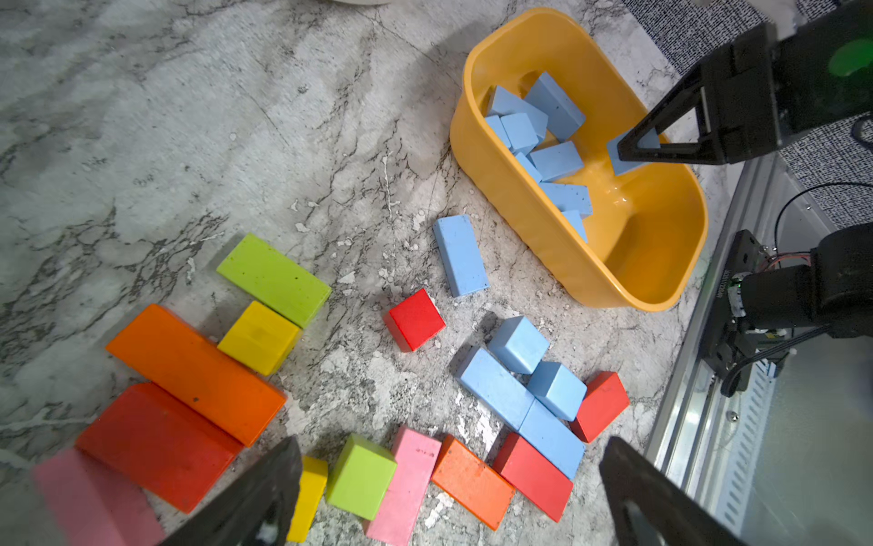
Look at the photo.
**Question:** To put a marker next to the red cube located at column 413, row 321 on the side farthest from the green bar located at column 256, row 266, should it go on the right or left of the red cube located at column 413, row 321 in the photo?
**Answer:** Right.

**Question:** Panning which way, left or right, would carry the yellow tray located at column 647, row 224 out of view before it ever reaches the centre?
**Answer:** Left.

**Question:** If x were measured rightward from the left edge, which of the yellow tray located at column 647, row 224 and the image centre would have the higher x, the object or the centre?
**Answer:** The object.

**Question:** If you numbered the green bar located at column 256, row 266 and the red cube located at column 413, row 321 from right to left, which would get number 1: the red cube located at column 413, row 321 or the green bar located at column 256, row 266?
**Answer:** The red cube.

